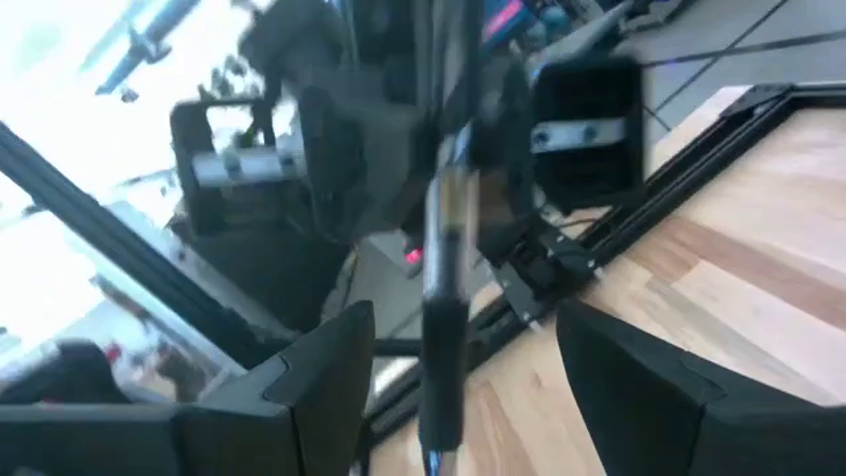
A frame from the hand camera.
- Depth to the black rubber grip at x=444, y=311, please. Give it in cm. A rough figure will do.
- Around 9 cm.
